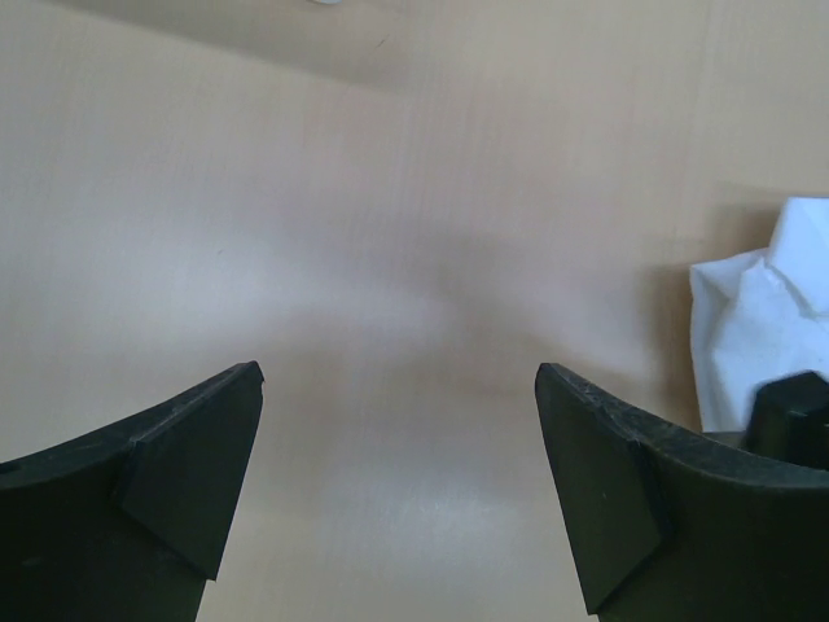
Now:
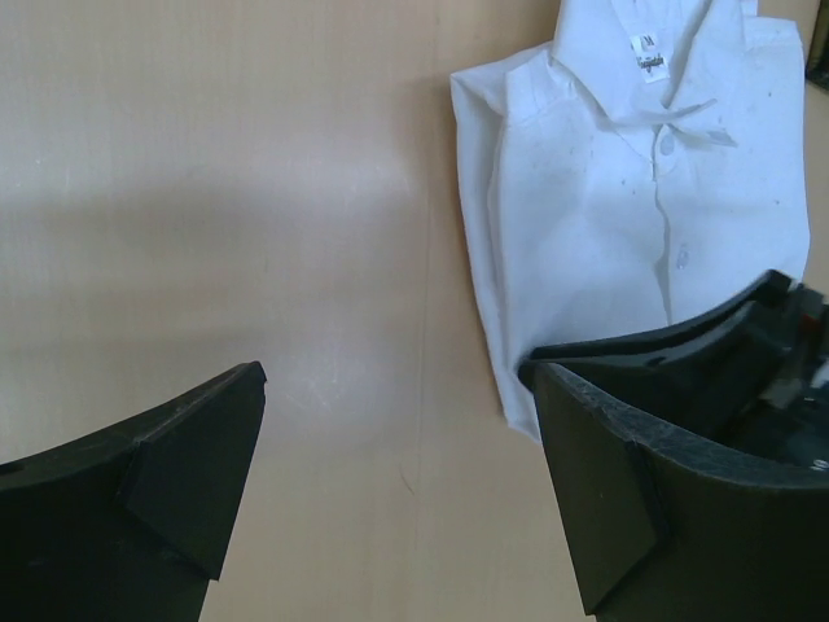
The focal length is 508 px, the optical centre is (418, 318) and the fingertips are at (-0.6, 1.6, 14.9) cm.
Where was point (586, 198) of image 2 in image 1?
[787, 369]
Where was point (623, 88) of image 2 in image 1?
[825, 289]
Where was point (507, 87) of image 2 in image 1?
[733, 280]
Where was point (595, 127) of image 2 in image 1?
[798, 315]
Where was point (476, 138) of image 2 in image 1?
[707, 311]
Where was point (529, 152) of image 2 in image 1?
[745, 326]
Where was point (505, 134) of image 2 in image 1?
[730, 311]
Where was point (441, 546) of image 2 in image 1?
out of view
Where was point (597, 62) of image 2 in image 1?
[805, 269]
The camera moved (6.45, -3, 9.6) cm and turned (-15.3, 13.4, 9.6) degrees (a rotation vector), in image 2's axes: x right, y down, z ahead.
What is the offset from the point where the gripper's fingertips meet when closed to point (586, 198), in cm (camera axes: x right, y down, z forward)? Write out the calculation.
Same point in image 1: (787, 369)
Lens distortion: too large to triangulate
Depth by eye ≈ 27.3 cm
Right of the camera = (x - centre x) * depth / focal length = (586 - 418) * 27.3 / 508 = 9.0 cm
Down from the camera = (y - centre y) * depth / focal length = (198 - 318) * 27.3 / 508 = -6.4 cm
Offset = (right, down, depth) - fingertips = (9.0, -6.4, 27.3) - (-0.6, 1.6, 14.9) = (9.6, -8.0, 12.4) cm
Between the fingers? no
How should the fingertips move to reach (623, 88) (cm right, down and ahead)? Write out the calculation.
Same point in image 1: (825, 289)
Lens distortion: small, but the point shifts too little to triangulate reliably
Depth by eye ≈ 25.3 cm
Right of the camera ≈ 10.4 cm
Down from the camera ≈ -11.6 cm
Offset = (right, down, depth) - fingertips = (10.4, -11.6, 25.3) - (-0.6, 1.6, 14.9) = (11.0, -13.2, 10.4) cm
Between the fingers? no
